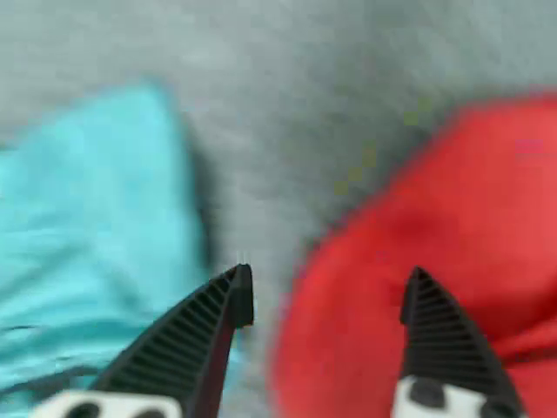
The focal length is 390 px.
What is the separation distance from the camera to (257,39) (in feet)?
0.69

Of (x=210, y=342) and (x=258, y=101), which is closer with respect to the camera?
(x=210, y=342)

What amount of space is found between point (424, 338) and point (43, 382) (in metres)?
0.19

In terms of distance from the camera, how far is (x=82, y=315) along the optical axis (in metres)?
0.20

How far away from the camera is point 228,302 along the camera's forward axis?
0.11 m

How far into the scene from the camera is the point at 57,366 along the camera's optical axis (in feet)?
0.65

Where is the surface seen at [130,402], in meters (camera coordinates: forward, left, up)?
(0.075, 0.028, -0.036)

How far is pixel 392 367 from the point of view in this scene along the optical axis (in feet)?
0.65

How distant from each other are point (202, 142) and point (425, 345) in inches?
6.14

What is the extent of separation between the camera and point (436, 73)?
206 mm

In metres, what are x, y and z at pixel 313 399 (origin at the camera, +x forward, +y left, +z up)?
(0.199, -0.018, -0.095)

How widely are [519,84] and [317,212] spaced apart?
123mm

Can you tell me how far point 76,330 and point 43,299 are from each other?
0.079 feet

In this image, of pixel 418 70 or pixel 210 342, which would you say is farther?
pixel 418 70

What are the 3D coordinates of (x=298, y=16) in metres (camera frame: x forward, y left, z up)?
(0.211, -0.012, 0.103)

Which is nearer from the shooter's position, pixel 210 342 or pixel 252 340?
pixel 210 342

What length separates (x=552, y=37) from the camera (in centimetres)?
20.4

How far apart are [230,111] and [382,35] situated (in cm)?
9.0

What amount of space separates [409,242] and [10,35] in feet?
0.80

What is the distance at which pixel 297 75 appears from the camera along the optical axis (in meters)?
0.21

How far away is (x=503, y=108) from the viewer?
197mm
